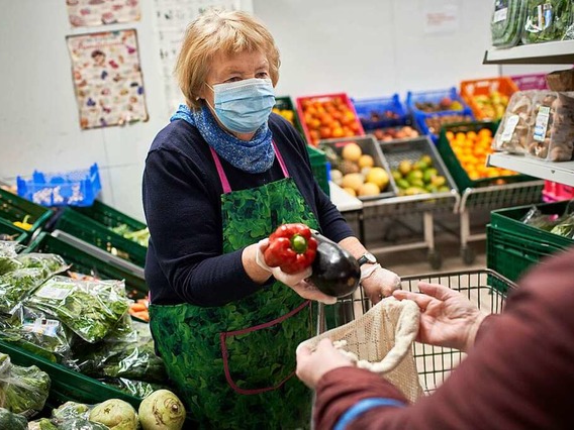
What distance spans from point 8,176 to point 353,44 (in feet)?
10.7

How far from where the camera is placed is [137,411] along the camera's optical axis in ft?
7.03

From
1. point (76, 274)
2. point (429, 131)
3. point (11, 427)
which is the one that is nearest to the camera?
point (11, 427)

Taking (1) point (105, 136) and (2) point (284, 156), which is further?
(1) point (105, 136)

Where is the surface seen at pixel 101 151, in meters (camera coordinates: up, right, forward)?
(0.45, -1.32, 4.65)

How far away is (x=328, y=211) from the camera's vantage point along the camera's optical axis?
7.14ft

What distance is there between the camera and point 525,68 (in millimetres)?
6530

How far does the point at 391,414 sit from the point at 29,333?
1.62 m

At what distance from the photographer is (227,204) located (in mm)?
1822

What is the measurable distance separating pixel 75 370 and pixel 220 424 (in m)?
0.56

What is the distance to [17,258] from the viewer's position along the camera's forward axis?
2564 millimetres

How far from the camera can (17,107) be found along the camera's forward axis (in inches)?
177

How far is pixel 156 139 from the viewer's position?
1.84 meters

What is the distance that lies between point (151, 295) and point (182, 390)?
336 millimetres

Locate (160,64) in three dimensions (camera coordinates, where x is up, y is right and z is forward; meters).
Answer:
(1.05, -0.88, 4.53)

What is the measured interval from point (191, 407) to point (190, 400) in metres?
0.03

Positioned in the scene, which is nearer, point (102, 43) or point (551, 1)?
point (551, 1)

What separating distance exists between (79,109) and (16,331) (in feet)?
8.83

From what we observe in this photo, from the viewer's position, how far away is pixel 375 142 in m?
5.56

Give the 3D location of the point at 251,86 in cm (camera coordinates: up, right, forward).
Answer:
(37, -10, 187)

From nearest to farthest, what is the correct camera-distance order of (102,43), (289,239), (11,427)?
(289,239), (11,427), (102,43)

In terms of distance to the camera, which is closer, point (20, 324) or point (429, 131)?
point (20, 324)

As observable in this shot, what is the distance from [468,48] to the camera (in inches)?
248
